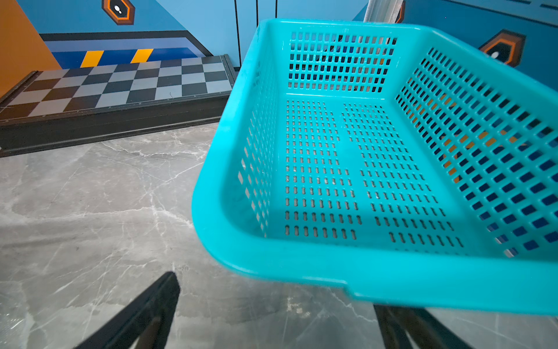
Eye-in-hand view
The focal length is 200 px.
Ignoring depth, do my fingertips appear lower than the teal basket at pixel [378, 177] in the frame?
yes
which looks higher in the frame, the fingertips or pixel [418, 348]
the fingertips
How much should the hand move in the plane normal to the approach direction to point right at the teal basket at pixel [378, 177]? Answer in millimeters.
right: 121 mm and down: 20 mm
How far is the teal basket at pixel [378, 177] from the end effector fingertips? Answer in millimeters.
186 mm
